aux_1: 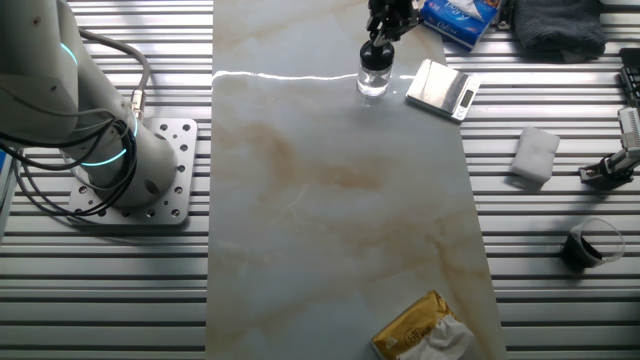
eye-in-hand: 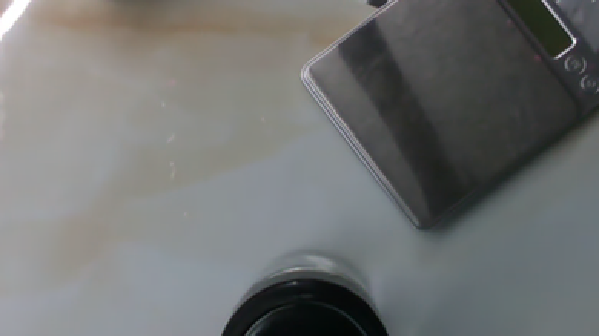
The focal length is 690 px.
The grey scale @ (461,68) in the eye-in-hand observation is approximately 13 cm in width.
